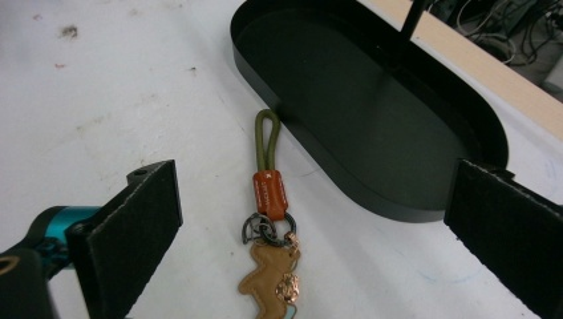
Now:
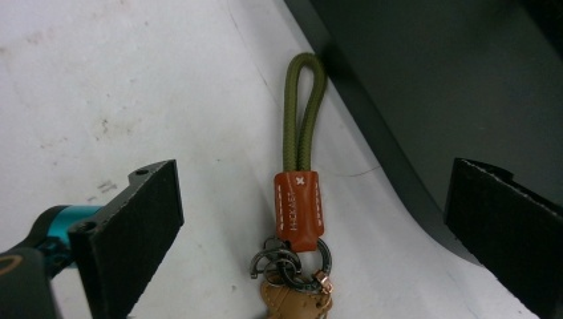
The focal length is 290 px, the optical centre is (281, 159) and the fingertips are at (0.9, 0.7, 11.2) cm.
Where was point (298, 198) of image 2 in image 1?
[268, 186]
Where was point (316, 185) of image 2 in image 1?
[279, 179]
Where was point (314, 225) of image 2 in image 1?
[281, 202]
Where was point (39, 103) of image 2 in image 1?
[100, 154]
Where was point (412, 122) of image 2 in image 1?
[337, 141]
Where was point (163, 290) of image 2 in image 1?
[183, 261]
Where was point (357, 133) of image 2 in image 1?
[303, 151]
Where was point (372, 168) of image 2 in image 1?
[315, 169]
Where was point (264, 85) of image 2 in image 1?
[242, 131]
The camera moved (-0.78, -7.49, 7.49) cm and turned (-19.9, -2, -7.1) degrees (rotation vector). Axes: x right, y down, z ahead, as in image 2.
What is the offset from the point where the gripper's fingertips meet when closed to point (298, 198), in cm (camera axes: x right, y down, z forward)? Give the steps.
Match in image 1: (268, 186)
Lens distortion: small
With the camera's turn undone = (268, 186) rotated by (19.9, 2, 7.1) degrees = (281, 83)
Shift in y = 83 − 198 = -115 px
Pixels from centre = 83 − 159 = -76 px
Depth = (focal length × move down − pixels from centre × move ahead) ÷ shift = (290 × (-7.49) − (-76) × 7.49) ÷ (-115) = (-2172.1 − (-569.24)) ÷ (-115) = -1602.86 ÷ (-115) = 13.9 cm
Right of the camera = (x − centre x) × depth ÷ focal length = (298 − 281) × 13.9 ÷ 290 = 0.8 cm
Down from the camera = (y − centre y) × depth ÷ focal length = (198 − 159) × 13.9 ÷ 290 = 1.9 cm
From the fingertips = (right, down, depth) − fingertips = (0.8, 1.9, 13.9) − (0.9, 0.7, 11.2) = (-0.1, 1.2, 2.7) cm
If I closed now, would that point be between the fingertips? no
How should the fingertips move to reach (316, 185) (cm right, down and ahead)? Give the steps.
Match in image 1: (279, 179)
Lens distortion: small
With the camera's turn undone = (279, 179) rotated by (19.9, 2, 7.1) degrees = (293, 77)
Shift in y = 77 − 185 = -108 px
Pixels from centre = 77 − 159 = -82 px
Depth = (focal length × move down − pixels from centre × move ahead) ÷ shift = (290 × (-7.49) − (-82) × 7.49) ÷ (-108) = (-2172.1 − (-614.18)) ÷ (-108) = -1557.92 ÷ (-108) = 14.4 cm
Right of the camera = (x − centre x) × depth ÷ focal length = (316 − 281) × 14.4 ÷ 290 = 1.7 cm
Down from the camera = (y − centre y) × depth ÷ focal length = (185 − 159) × 14.4 ÷ 290 = 1.3 cm
From the fingertips = (right, down, depth) − fingertips = (1.7, 1.3, 14.4) − (0.9, 0.7, 11.2) = (0.8, 0.6, 3.2) cm
If I closed now, would that point be between the fingertips? no
